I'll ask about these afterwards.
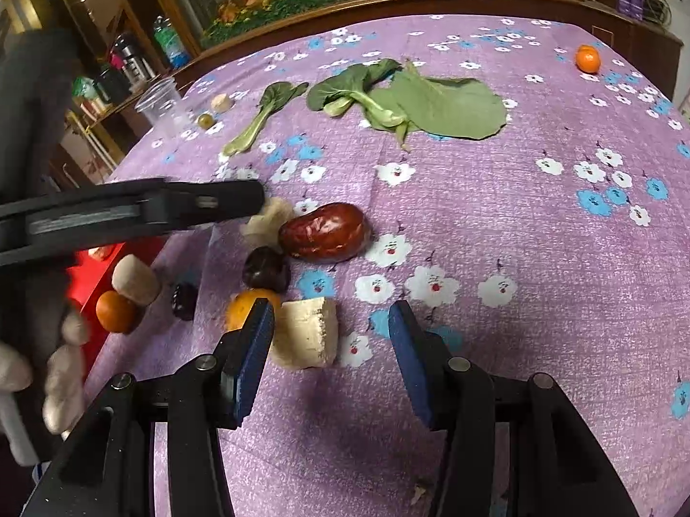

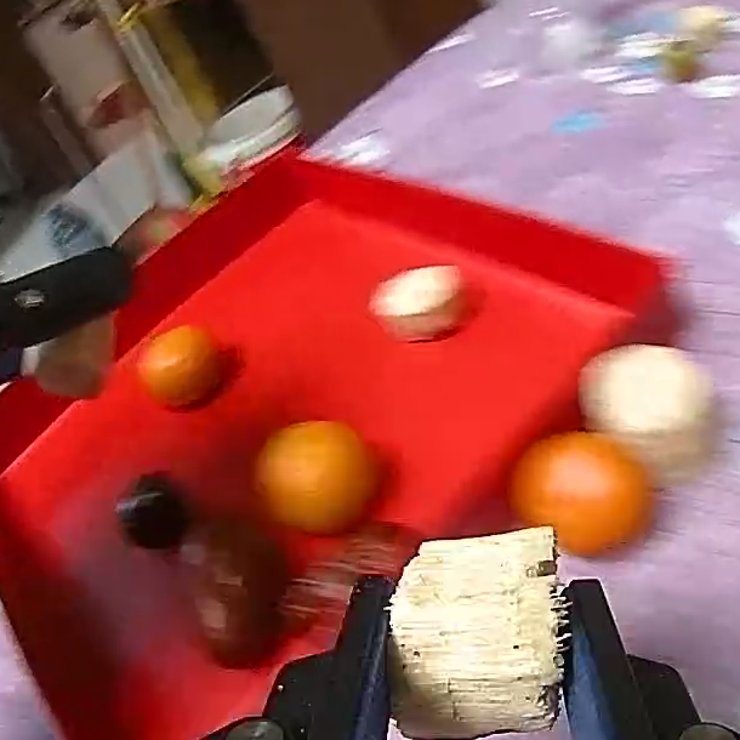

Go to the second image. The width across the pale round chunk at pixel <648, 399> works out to 44 mm.
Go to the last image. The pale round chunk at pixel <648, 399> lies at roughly 199 mm from the camera.
